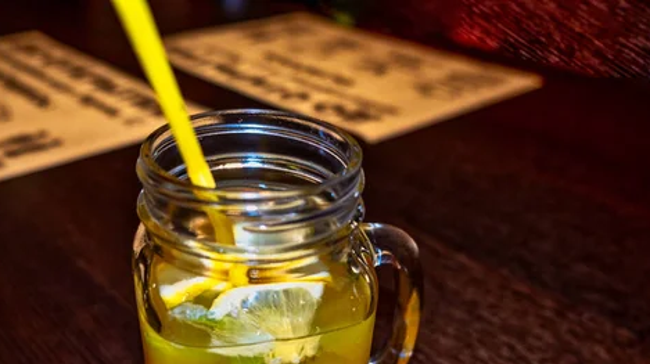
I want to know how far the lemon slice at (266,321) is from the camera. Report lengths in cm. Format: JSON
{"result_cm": 34.7}
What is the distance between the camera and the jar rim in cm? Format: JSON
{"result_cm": 38.5}
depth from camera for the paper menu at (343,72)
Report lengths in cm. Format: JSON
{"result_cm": 75.0}
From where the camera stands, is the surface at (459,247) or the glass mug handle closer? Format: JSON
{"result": "glass mug handle"}
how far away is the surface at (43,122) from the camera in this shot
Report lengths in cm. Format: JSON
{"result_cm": 66.0}
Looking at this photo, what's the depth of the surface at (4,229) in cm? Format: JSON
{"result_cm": 53.1}
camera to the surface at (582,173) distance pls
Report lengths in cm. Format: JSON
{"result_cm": 59.0}
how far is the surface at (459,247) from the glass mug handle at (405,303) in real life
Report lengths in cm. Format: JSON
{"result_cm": 12.3}
